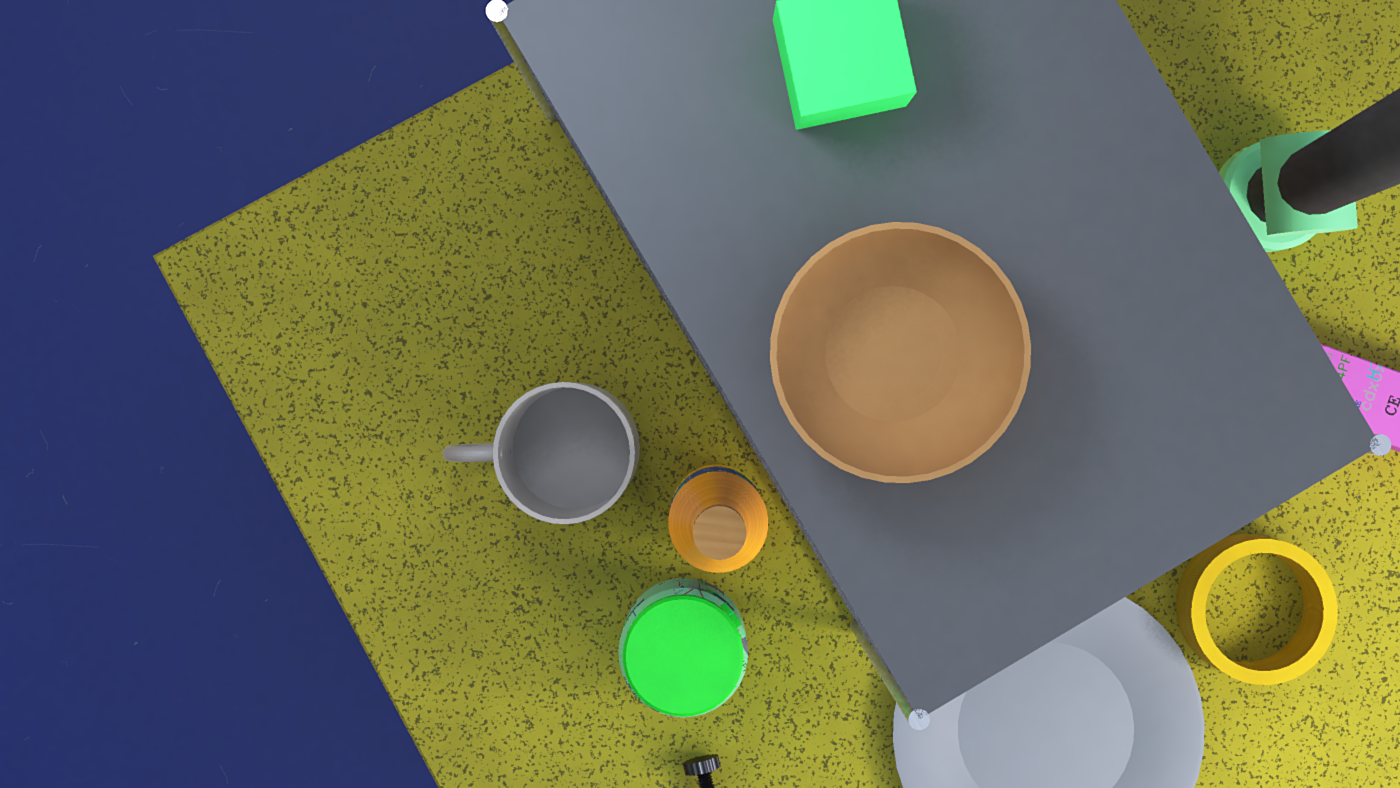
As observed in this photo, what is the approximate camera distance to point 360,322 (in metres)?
1.48

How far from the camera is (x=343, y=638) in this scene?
216.6cm

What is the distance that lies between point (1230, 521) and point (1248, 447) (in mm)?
36

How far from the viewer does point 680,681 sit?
54.21 inches

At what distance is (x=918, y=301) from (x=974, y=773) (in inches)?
20.19

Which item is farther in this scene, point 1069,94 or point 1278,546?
point 1278,546

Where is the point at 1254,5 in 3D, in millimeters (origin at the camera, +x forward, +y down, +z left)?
(1475, -257, -366)

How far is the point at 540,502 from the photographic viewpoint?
144.8cm

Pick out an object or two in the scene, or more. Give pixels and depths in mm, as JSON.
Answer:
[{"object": "cube", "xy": [842, 58], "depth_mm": 1011}, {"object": "bowl", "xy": [900, 352], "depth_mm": 1061}]

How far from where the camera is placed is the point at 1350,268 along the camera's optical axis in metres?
1.48

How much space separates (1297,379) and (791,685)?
0.51 meters

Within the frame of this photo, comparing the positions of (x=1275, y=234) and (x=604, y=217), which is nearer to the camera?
(x=1275, y=234)

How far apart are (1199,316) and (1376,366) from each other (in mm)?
422

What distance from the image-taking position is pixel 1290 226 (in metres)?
1.35

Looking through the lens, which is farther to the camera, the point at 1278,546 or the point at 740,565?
the point at 1278,546

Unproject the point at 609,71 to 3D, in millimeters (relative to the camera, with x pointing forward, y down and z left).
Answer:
(1065, -154, 43)

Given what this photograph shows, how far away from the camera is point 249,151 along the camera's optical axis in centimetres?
216.3

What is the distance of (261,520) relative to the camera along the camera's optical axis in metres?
2.17
